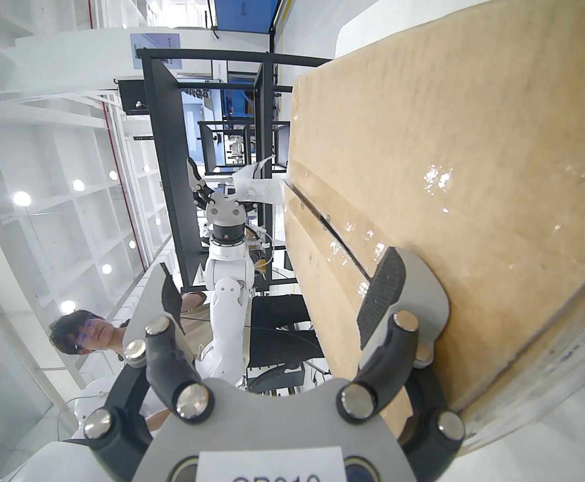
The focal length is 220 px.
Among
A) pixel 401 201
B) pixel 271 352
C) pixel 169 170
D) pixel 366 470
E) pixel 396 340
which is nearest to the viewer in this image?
pixel 366 470

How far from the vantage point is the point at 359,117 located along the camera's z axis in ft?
0.416

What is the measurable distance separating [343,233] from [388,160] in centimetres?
6.4

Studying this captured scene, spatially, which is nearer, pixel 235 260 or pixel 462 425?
pixel 462 425

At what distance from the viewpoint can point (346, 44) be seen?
447 mm

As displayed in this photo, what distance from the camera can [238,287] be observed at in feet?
1.505

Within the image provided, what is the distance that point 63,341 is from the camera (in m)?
0.792

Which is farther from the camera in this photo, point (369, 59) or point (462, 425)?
point (369, 59)

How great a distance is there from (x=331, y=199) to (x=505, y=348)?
135mm

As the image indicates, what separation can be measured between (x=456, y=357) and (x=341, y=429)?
50mm

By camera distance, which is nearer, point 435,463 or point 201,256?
point 435,463

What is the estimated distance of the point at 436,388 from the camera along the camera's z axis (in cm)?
7.2

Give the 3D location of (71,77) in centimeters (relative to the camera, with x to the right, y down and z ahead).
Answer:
(-289.8, -224.0, 265.5)

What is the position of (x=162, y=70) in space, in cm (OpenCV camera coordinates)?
(-37.5, -51.9, 62.3)

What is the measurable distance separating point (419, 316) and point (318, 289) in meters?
0.145

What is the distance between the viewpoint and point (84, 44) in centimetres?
251.0

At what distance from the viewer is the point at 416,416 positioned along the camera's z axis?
0.227 feet

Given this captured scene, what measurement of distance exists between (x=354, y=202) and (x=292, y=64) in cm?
72.2

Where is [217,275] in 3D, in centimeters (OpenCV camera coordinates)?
(-14.3, 7.0, 45.6)

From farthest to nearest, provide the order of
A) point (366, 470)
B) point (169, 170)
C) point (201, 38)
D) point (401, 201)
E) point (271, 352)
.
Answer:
point (201, 38)
point (271, 352)
point (169, 170)
point (401, 201)
point (366, 470)

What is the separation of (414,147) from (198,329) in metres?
1.079

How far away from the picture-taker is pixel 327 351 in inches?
7.97

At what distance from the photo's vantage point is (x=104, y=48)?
2577 millimetres
